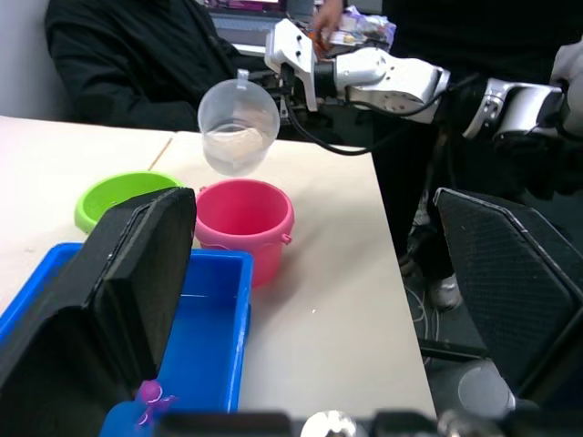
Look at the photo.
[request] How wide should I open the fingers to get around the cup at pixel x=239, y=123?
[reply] approx. 9.9 cm
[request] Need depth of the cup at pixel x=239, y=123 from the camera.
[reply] approx. 41.1 cm
